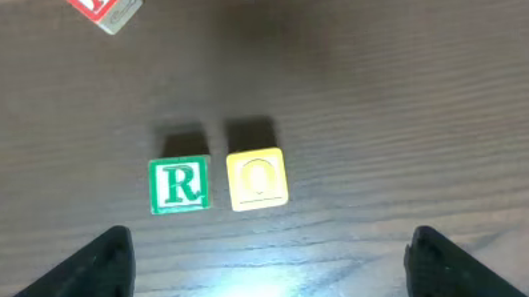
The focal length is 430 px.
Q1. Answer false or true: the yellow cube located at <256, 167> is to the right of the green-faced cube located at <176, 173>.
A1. true

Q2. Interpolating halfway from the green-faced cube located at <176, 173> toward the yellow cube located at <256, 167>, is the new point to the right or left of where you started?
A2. right

